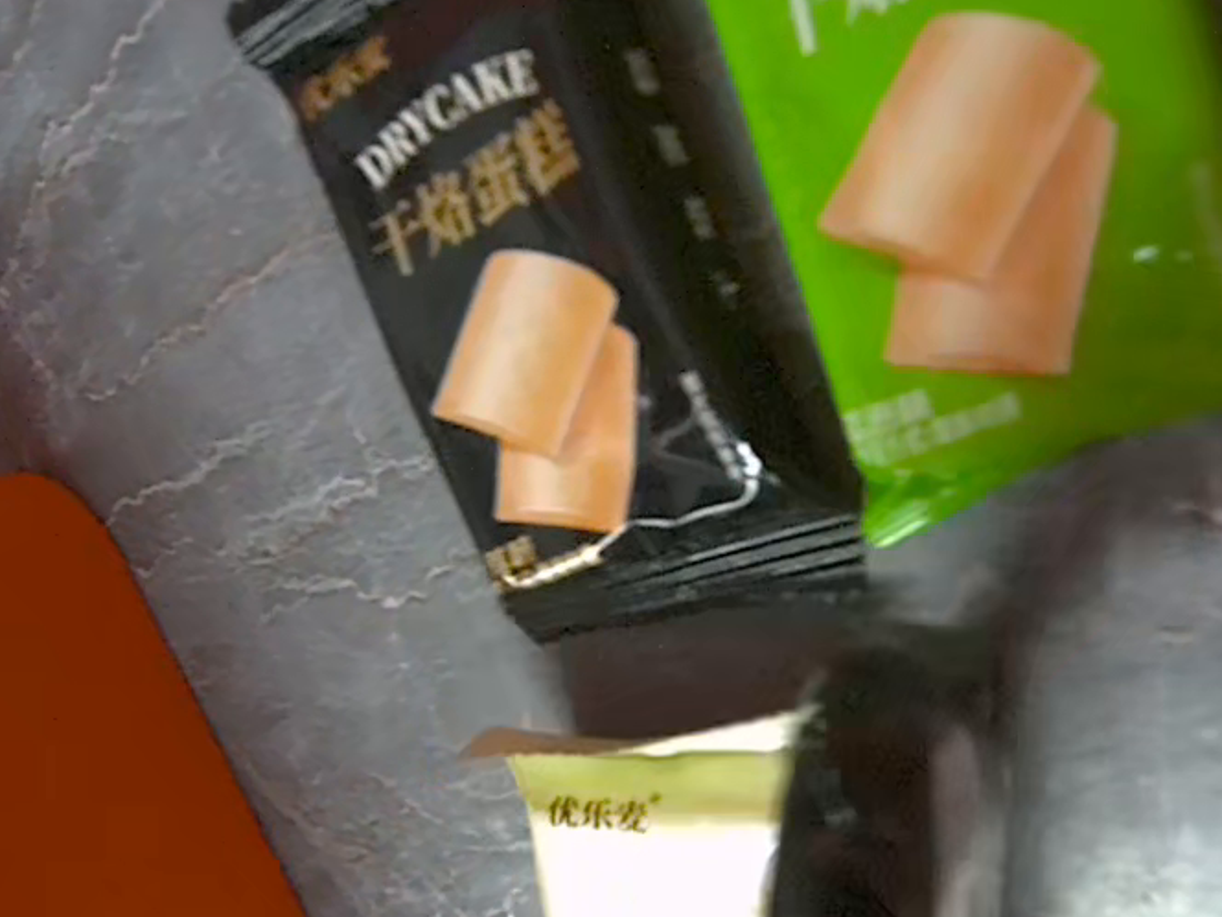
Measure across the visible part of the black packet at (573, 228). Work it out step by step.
Real span ≈ 4.5 cm
Edge pixels: (371, 303), (715, 176)
Span in pixels = sqrt((715 - 371)^2 + (303 - 176)^2) = 367 px
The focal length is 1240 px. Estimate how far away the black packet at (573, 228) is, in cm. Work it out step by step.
Distance from the camera = focal length * real span / span in pixels = 1240 * 4.5 / 367 = 15.2 cm
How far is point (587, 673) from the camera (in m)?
0.176
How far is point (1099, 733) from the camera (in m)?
0.143
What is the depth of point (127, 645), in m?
0.211
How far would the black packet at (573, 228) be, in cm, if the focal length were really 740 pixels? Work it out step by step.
Distance from the camera = focal length * real span / span in pixels = 740 * 4.5 / 367 = 9.1 cm
